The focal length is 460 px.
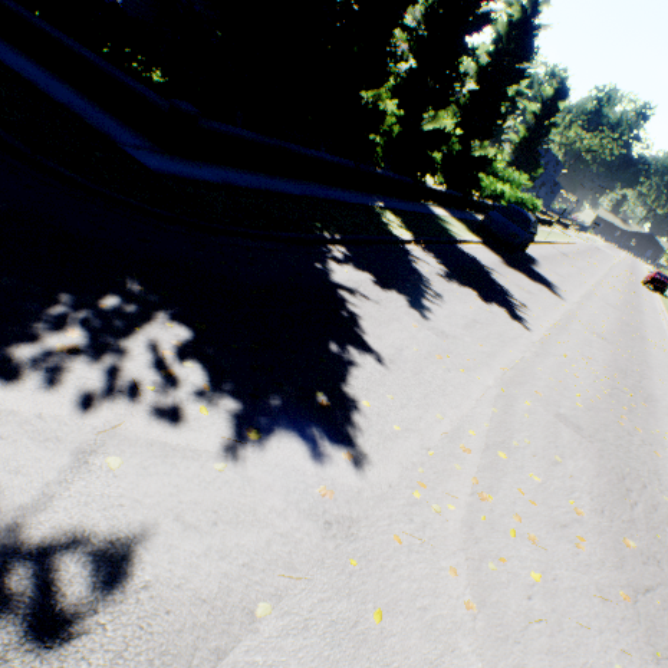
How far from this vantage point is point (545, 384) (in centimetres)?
784

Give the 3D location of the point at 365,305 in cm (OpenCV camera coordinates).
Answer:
(55, -44, 752)

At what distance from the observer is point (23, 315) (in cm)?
409

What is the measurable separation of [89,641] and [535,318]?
459 inches

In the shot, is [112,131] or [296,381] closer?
[296,381]

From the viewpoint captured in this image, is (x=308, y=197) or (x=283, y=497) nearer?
(x=283, y=497)

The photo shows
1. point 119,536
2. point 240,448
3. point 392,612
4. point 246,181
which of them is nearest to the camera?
point 119,536

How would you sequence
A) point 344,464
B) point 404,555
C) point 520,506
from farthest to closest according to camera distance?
point 520,506 → point 344,464 → point 404,555

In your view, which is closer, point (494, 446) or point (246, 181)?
point (494, 446)

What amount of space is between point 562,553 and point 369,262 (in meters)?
6.84

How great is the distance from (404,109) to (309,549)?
18.3 meters

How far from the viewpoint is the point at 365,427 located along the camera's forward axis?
4.59 meters

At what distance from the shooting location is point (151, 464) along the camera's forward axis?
3.24m

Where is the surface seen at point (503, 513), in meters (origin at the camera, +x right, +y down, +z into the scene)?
(1.67, 1.77, 4.24)

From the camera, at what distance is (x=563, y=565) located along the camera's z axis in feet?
12.9

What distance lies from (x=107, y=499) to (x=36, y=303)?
7.23ft

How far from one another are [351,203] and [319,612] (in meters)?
12.0

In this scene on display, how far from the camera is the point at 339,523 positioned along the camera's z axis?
340 cm

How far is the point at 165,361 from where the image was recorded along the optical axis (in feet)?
14.0

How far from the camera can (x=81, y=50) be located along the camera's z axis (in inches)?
435

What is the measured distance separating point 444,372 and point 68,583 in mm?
5129

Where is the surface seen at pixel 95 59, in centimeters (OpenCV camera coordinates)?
(-498, -575, 1086)

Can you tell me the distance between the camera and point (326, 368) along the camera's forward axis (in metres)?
5.28
